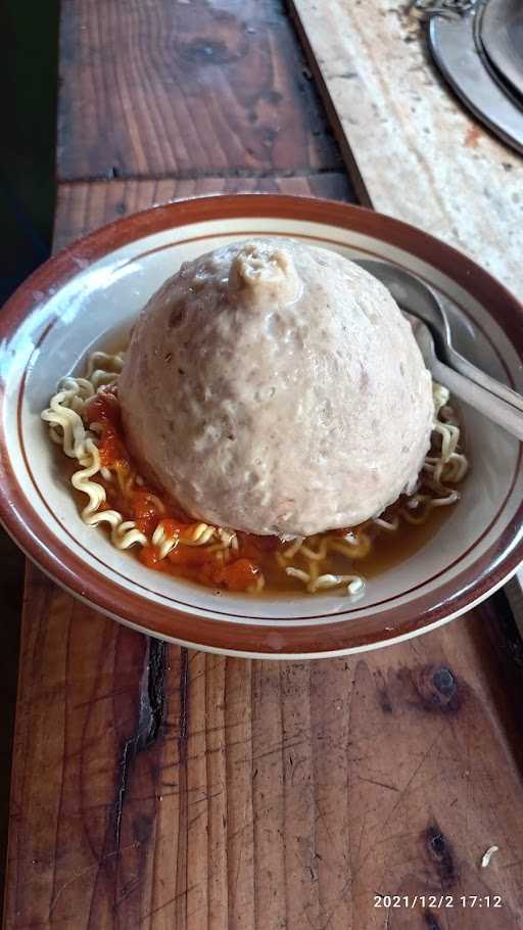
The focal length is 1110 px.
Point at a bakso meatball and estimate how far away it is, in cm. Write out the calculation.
Position in the image: (275, 391)
Endpoints: (137, 324), (422, 459)
Size in pixels = sqrt((422 - 137)^2 + (459 - 324)^2) = 315 px
True size ≈ 11.8 cm
Depth = focal length * true size / size in pixels = 1110 * 11.8 / 315 = 41.6 cm
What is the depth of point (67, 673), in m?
0.416
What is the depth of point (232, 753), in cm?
40.3
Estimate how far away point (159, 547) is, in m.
0.435
